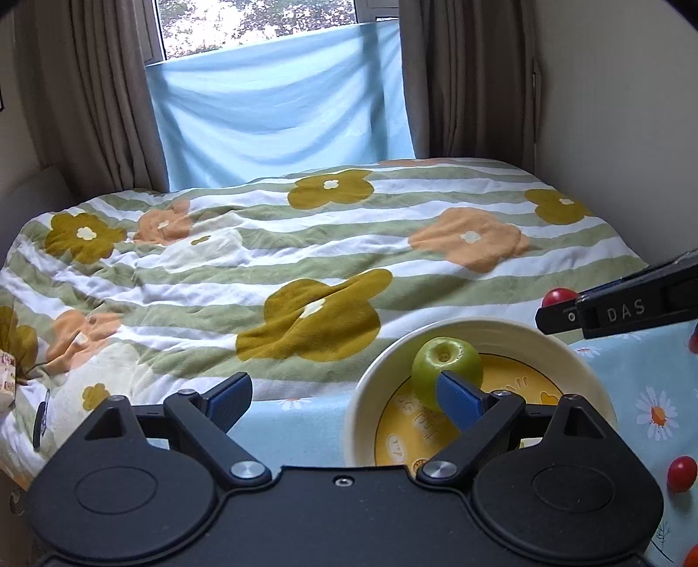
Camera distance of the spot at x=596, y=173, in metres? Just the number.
0.796
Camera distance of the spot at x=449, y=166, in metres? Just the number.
1.014
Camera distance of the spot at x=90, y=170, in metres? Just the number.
1.025
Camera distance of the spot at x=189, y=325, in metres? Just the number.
0.620
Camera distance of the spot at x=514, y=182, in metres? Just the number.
0.941
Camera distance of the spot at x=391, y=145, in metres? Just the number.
1.355
